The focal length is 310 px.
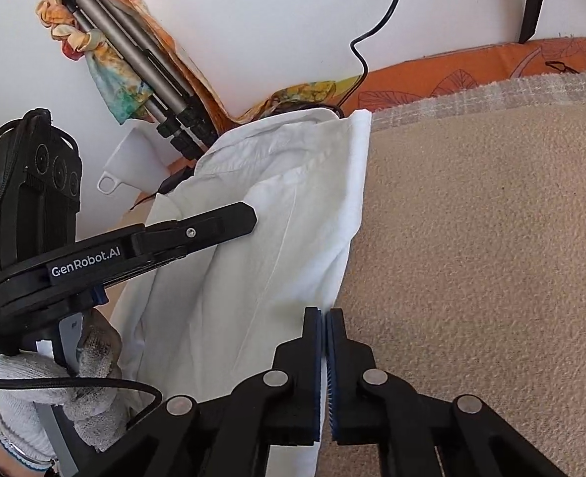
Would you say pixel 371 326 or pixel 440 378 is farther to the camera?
pixel 371 326

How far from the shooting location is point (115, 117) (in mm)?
304

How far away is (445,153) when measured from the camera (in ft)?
0.478

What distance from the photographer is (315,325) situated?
0.341 feet

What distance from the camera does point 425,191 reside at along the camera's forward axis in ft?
0.465

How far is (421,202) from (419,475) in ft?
0.405

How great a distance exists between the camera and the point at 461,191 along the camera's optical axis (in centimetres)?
12.8

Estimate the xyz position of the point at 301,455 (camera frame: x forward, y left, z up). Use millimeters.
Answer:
(100, -2, -87)

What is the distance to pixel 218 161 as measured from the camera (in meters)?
0.280

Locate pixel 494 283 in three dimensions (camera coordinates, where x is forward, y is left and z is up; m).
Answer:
(0.098, -0.077, -0.018)

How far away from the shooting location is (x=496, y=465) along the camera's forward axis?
3.9cm

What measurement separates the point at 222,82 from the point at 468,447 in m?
0.375

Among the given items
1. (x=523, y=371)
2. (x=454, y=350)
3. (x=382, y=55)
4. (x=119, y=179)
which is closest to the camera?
(x=523, y=371)

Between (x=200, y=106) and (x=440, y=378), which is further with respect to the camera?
(x=200, y=106)

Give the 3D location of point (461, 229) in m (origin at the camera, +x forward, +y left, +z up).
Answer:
(0.119, -0.073, 0.004)

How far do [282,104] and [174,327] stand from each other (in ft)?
0.753

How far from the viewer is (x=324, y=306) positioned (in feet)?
0.408

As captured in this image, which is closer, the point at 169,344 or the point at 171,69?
the point at 169,344

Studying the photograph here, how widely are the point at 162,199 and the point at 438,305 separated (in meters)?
0.273

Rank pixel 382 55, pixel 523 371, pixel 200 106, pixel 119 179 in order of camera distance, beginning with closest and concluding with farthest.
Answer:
pixel 523 371 → pixel 382 55 → pixel 200 106 → pixel 119 179

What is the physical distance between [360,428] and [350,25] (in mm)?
288

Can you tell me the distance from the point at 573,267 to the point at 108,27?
0.401m

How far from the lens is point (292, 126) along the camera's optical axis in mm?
226
